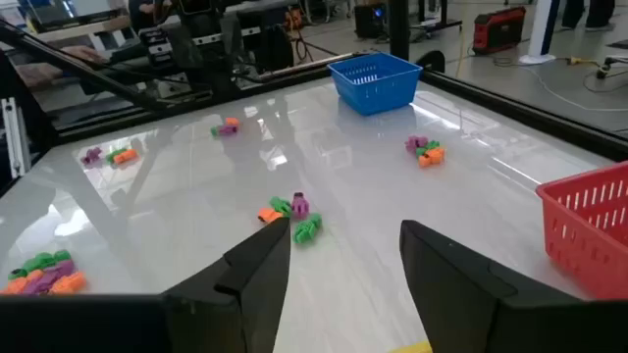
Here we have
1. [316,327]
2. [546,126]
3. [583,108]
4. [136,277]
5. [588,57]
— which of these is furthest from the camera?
[588,57]

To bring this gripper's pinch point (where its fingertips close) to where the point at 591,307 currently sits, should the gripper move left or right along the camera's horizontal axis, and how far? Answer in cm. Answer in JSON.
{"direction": "right", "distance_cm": 2.4}

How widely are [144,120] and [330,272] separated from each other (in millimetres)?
577

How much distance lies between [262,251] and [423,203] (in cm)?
25.4

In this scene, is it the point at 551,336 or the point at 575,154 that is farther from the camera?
the point at 575,154

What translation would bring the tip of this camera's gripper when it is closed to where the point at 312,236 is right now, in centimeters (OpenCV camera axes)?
(-1.2, 3.4, 17.7)

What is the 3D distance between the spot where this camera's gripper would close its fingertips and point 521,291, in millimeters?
57

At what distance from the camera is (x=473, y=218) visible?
277 millimetres

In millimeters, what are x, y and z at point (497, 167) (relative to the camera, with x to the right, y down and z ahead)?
(193, -11, 336)

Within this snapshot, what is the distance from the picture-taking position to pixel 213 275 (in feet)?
0.22

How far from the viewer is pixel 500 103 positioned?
448mm

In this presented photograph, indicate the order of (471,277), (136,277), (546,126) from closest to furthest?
1. (471,277)
2. (136,277)
3. (546,126)

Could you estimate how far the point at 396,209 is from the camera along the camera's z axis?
0.30 metres

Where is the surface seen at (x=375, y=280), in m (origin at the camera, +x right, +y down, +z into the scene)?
(0.045, 0.076, 0.236)

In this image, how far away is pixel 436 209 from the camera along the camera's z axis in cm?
29.4

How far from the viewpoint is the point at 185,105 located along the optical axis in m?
0.67

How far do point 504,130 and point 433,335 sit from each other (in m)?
0.39

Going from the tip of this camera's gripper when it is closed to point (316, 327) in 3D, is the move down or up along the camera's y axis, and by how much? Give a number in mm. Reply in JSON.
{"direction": "down", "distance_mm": 81}

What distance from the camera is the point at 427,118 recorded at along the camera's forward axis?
0.46 meters

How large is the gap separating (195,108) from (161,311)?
2.303ft

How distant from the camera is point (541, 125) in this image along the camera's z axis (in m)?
0.39

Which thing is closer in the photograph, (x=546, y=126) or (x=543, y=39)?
(x=546, y=126)

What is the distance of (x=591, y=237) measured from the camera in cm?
18.5

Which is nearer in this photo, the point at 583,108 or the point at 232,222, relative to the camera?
the point at 232,222

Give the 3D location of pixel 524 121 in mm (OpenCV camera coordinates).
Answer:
(273, -74, 414)

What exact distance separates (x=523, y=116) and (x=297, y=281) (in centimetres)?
36.8

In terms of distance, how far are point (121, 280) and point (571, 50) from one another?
3.35 meters
